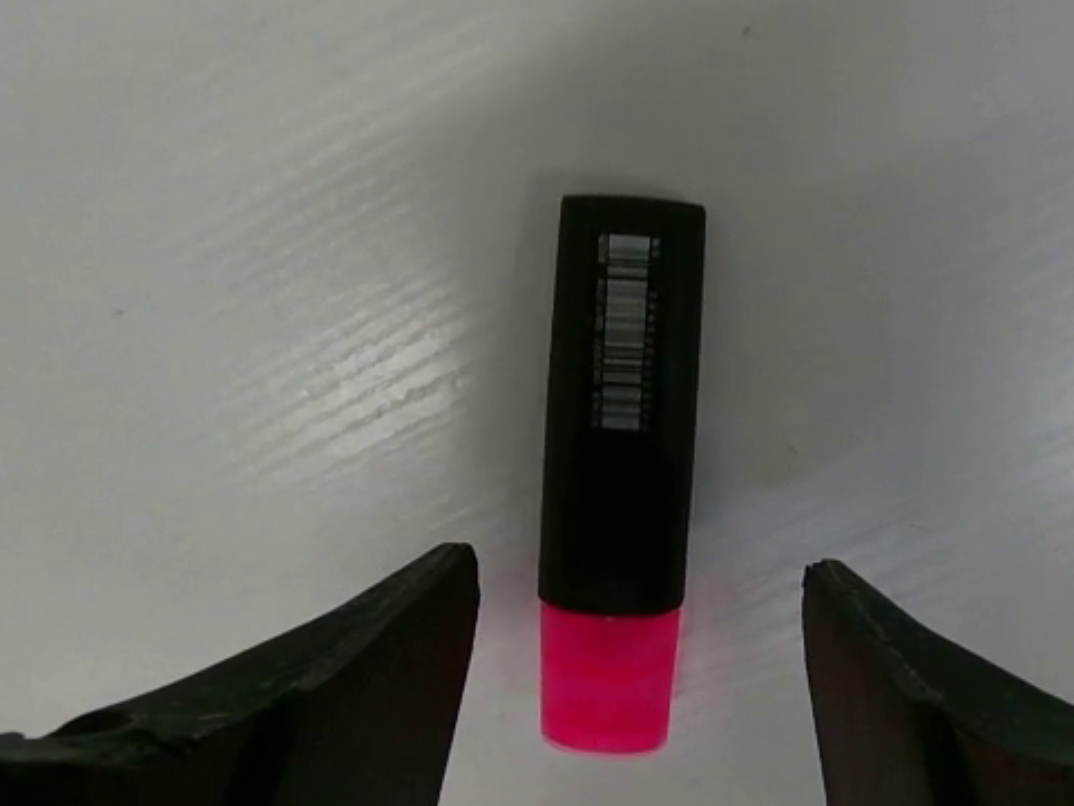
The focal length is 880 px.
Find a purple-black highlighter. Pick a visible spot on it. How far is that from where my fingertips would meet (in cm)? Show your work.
Where the fingertips would meet: at (634, 568), depth ~ 14.9 cm
Purple-black highlighter: at (621, 385), depth ~ 15.2 cm
Ahead = object depth - fingertip depth = 15.2 - 14.9 = 0.3 cm
Right of the fingertips ~ -0.2 cm
Down from the fingertips ~ -3.1 cm
Total distance = sqrt(ahead**2 + right**2 + down**2) = sqrt(0.3**2 + (-0.2)**2 + (-3.1)**2) = 3.1 cm
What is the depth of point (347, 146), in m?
0.149
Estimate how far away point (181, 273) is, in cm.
15.6
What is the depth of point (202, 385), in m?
0.164
